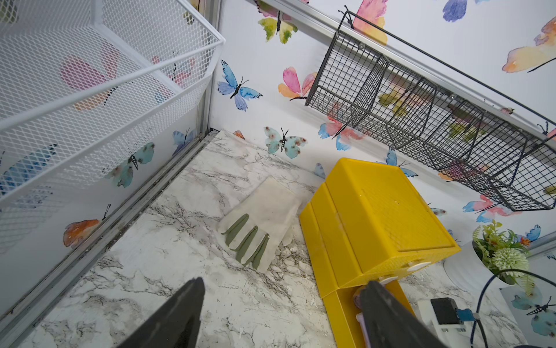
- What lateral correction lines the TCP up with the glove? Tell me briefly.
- 6.6 cm to the left to line up with the glove.
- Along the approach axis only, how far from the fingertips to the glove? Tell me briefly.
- Approx. 31.5 cm.
